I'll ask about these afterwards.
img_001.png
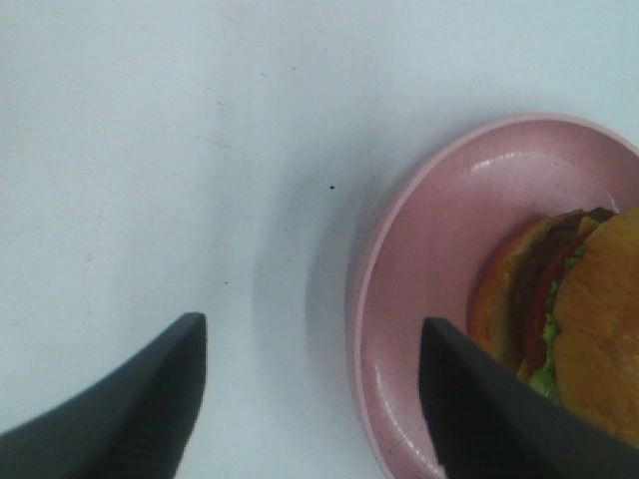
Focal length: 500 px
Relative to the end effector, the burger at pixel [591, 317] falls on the right.
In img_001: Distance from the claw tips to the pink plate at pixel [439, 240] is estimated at 139 mm.
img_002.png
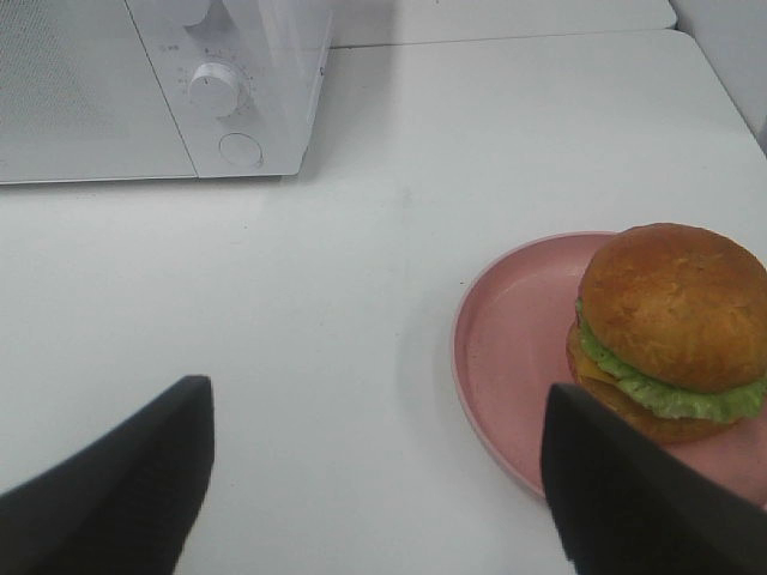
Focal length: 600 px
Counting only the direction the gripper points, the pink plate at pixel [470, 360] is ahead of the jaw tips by 243 mm.
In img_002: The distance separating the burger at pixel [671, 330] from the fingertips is 229 mm.
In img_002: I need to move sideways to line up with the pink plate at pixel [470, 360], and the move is 62 mm right.
